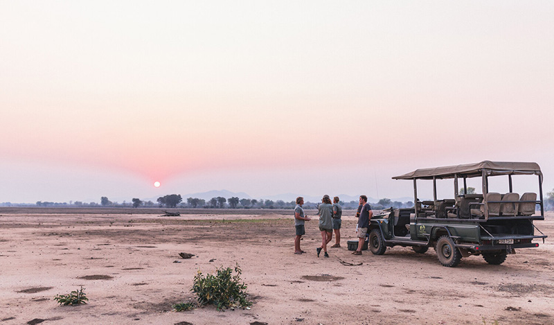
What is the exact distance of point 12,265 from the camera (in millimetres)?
12320

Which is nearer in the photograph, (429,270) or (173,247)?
(429,270)

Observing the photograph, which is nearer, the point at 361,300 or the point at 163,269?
the point at 361,300

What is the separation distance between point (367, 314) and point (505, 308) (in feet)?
8.78

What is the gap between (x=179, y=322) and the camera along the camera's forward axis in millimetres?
6477

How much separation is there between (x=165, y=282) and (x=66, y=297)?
8.65 ft

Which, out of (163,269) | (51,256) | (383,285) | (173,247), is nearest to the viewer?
(383,285)

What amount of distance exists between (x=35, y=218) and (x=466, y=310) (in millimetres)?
57027

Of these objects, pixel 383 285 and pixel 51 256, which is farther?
pixel 51 256

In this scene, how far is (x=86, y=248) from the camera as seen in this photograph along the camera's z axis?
56.3 feet

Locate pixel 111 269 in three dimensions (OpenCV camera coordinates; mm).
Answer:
(-4568, 2956, 11562)

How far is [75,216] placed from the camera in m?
64.6

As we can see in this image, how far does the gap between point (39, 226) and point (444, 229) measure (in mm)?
31761

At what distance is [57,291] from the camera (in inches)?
342

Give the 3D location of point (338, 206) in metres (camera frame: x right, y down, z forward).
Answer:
(2.48, 1.78, 16.83)

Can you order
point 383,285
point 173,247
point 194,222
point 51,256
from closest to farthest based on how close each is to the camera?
point 383,285 < point 51,256 < point 173,247 < point 194,222

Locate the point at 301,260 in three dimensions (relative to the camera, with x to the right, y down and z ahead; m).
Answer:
(0.81, 3.23, 13.77)

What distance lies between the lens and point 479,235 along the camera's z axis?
11727 millimetres

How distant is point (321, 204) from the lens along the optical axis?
15266 millimetres

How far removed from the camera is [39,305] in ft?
24.3

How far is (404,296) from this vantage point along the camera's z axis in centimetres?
860

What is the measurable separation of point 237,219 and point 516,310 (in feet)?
164

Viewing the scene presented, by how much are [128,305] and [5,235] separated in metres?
20.2
